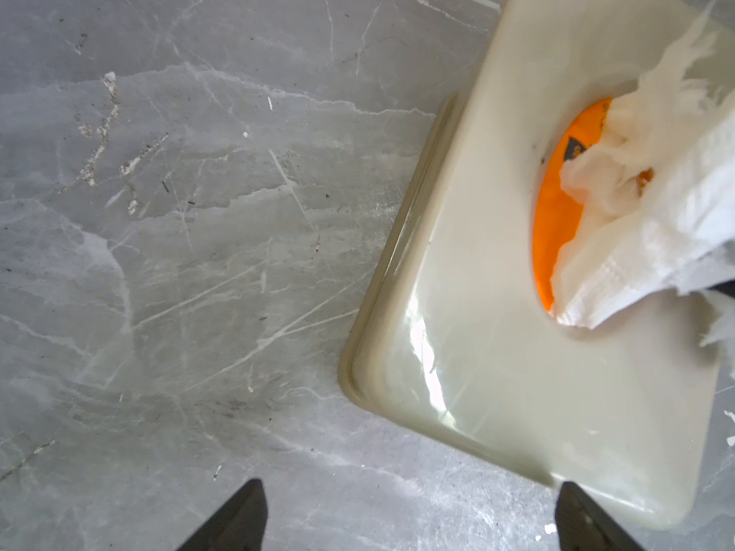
In the approach direction, what's the distance between the fingertips and the box located at 543,345? Answer in a sentence.
The approach-axis offset between the TCP and the box located at 543,345 is 1.2 inches.

which direction should the robot hand go, and how much, to face the box located at 543,345 straight on
Answer in a sentence.
To face the box located at 543,345 head-on, the hand should translate 1.7 inches to the right and 1.1 inches up.

